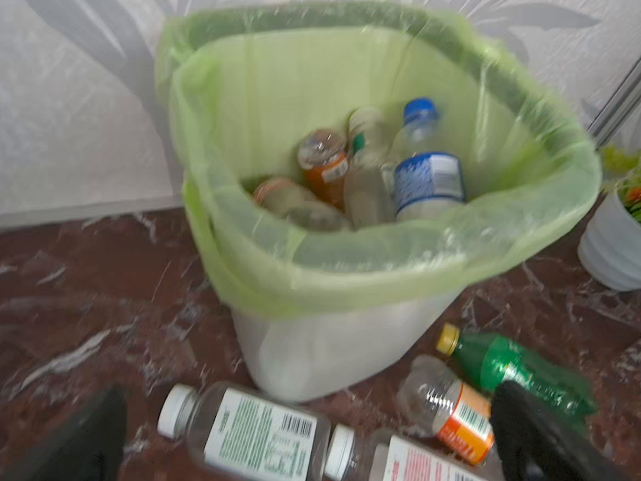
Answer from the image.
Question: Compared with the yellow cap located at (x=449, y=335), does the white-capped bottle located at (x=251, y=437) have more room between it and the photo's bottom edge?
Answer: no

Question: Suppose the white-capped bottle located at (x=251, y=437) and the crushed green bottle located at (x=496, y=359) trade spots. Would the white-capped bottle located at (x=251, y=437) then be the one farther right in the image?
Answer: yes

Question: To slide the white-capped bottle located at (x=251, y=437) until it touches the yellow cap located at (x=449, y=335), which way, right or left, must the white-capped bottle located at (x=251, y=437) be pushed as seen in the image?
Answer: right

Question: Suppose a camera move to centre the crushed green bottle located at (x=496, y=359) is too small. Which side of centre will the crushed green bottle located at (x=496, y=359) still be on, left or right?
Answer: right

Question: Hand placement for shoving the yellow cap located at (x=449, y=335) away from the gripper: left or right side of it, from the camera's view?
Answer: left

